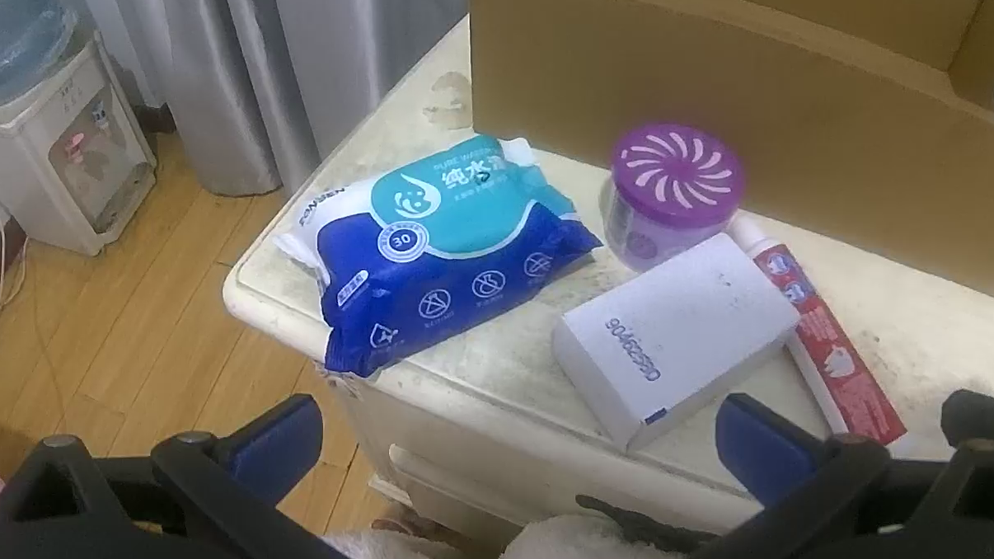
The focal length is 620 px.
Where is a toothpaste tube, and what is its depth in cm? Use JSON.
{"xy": [854, 406], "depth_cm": 26.7}
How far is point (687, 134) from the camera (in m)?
0.326
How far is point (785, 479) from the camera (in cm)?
10.3
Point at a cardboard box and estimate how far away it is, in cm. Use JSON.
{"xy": [653, 38], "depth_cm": 29.6}
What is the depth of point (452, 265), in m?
0.274
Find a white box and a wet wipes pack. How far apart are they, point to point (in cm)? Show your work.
White box: pixel (648, 350), depth ~ 26.7 cm
Wet wipes pack: pixel (424, 250), depth ~ 26.8 cm
Gap in the image plane ~ 10.8 cm
Depth gap = 26.8 - 26.7 = 0.1 cm
Straight-line distance = sqrt(gap in the image plane**2 + depth gap**2) = sqrt(10.8**2 + 0.1**2) = 10.8 cm
